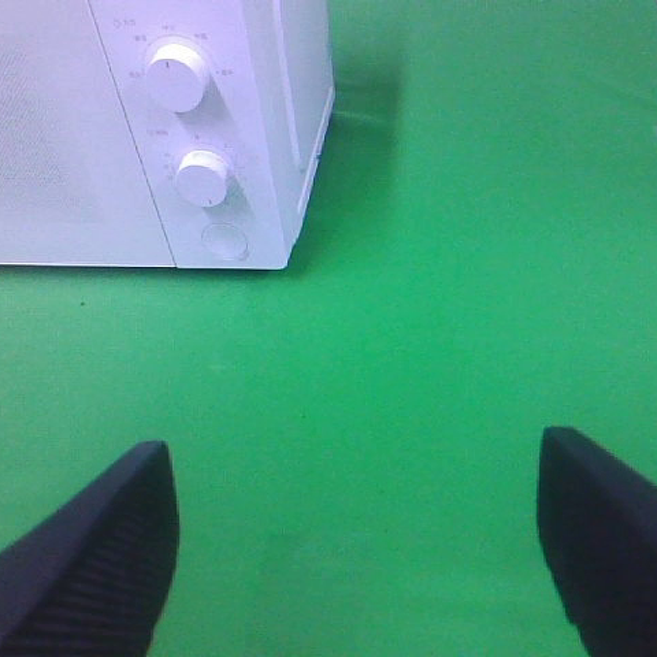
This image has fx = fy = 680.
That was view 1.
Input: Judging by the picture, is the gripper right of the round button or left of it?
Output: Right
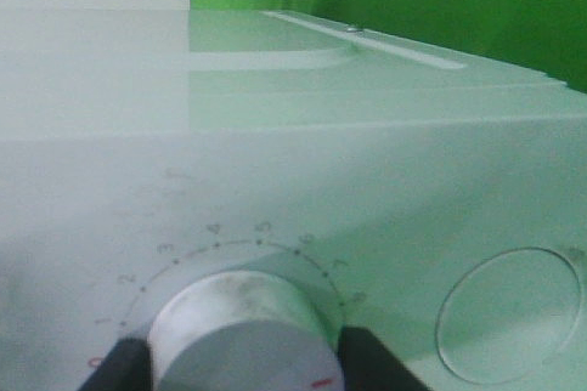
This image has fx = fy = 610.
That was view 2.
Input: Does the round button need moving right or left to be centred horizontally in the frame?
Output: Left
